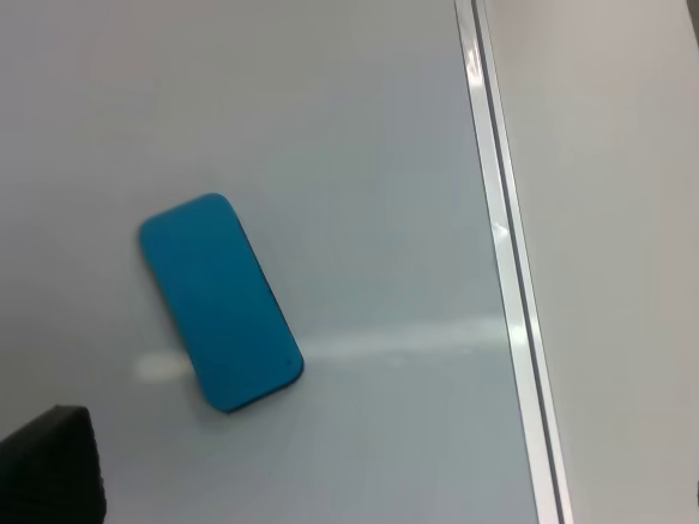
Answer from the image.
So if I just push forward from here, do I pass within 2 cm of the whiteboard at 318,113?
No
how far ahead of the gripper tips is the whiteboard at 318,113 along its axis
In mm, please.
338 mm
